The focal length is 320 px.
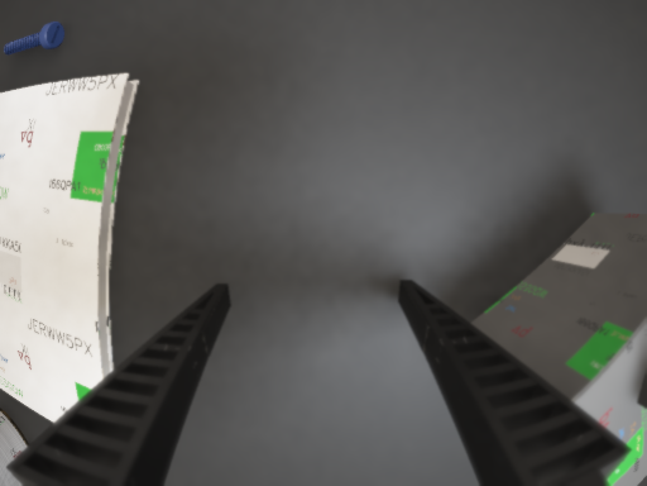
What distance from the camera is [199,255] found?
0.116m

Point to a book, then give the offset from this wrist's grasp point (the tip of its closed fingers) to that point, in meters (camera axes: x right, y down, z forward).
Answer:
(58, 236), offset (-0.111, -0.021, -0.007)

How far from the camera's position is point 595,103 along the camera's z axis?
10.9cm

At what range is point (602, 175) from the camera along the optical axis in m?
0.112

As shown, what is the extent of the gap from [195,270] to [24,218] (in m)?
0.096

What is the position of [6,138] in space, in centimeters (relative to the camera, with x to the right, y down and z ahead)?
(-16.4, -5.4, 10.2)

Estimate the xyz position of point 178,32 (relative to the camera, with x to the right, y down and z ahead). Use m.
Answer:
(-0.062, -0.091, 0.108)

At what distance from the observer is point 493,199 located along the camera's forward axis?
0.373ft

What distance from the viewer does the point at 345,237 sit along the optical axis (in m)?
0.115

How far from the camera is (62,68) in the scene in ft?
0.357

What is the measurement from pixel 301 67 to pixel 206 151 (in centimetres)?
4.8

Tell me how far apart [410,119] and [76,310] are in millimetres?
159

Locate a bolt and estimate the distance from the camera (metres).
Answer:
(47, 38), 0.095 metres

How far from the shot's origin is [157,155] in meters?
0.113

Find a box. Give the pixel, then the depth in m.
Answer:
[588, 328], 0.068 m

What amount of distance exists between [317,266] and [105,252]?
0.295ft

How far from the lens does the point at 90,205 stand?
0.105 meters
